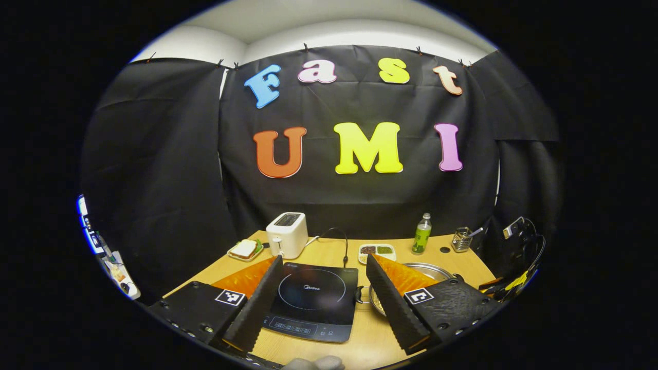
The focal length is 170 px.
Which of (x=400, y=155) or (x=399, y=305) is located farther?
(x=400, y=155)

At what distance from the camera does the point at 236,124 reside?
2.684 feet

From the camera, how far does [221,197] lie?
32.62 inches

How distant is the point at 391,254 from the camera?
1.871ft

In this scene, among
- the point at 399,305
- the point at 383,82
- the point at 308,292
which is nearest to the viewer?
the point at 399,305

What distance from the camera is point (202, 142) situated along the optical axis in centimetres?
70.4

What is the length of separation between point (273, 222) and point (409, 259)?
570 millimetres

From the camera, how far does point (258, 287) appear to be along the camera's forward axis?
0.08 meters

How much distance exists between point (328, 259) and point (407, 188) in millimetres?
533

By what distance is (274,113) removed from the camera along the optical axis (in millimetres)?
783

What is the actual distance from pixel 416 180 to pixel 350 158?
0.35 metres

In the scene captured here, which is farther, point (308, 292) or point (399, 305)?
point (308, 292)

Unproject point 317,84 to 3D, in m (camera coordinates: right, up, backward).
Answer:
(-0.058, 0.642, -0.723)

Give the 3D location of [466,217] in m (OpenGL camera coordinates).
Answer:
(0.819, -0.193, -0.704)

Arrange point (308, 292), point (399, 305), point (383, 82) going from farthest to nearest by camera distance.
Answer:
point (383, 82) > point (308, 292) > point (399, 305)

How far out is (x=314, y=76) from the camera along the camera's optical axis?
0.71 meters

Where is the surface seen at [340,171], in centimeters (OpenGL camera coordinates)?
(5.8, 9.4, -79.4)

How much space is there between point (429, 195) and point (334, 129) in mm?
616

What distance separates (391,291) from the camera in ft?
0.26

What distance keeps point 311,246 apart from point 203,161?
787 mm

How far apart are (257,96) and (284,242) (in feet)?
3.00

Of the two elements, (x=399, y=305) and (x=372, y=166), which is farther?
(x=372, y=166)

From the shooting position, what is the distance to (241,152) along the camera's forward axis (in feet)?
2.75
